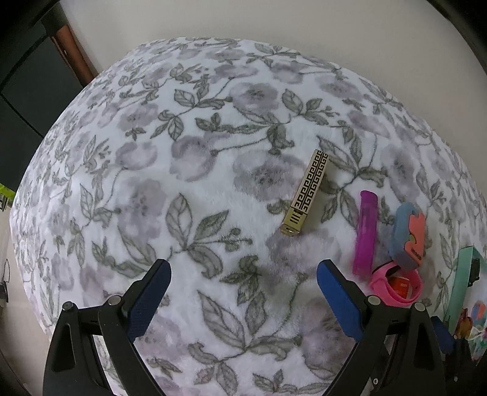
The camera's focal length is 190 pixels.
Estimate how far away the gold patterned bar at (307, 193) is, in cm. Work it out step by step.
Physical size: about 1.6 cm
Endpoints: (297, 189), (315, 197)
Apparent size = sqrt((315 - 297)^2 + (197 - 189)^2) = 20 px
Depth = focal length * physical size / apparent size = 190 * 1.6 / 20 = 15.2 cm
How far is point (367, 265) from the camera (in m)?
0.13
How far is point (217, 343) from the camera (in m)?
0.13
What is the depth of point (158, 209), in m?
0.17
